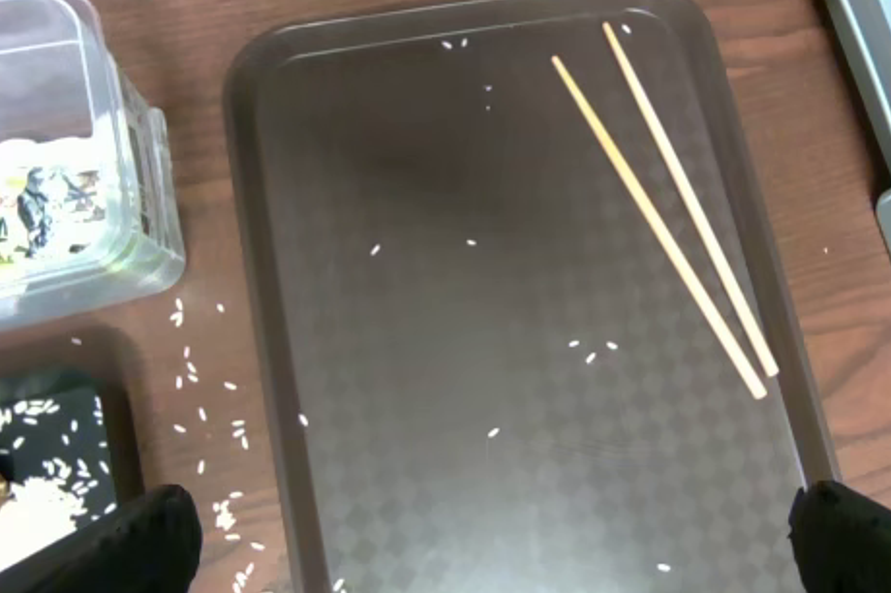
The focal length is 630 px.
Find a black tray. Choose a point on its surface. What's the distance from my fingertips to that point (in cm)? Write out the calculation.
Where the fingertips would meet: pixel (492, 515), depth ≈ 9.5 cm
Black tray: pixel (479, 533), depth ≈ 34.1 cm
Forward = object depth − fingertip depth = 34.1 − 9.5 = 24.6 cm
Right of the fingertips ≈ -1.0 cm
Down from the fingertips ≈ 9.7 cm
Straight-line distance = √(forward² + right² + down²) = √(24.6² + (-1.0)² + 9.7²) = 26.5 cm
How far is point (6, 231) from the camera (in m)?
0.325
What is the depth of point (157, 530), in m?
0.084
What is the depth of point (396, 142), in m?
0.376
